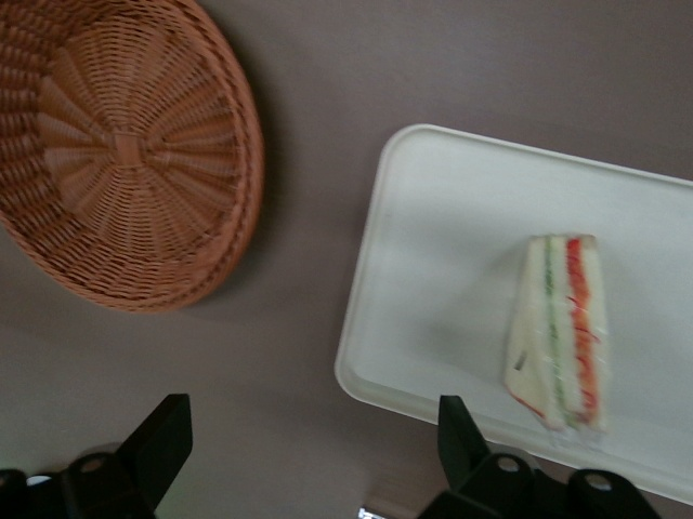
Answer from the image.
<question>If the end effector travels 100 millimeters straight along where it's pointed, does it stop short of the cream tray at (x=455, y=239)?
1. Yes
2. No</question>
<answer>1</answer>
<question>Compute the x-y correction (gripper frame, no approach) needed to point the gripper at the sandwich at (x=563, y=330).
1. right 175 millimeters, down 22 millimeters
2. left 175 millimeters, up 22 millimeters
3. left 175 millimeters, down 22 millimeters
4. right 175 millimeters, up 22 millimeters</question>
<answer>1</answer>
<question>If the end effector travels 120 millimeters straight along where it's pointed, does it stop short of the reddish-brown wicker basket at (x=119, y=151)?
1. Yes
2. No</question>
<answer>1</answer>
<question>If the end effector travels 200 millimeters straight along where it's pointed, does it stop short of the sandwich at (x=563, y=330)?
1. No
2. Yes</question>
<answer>1</answer>
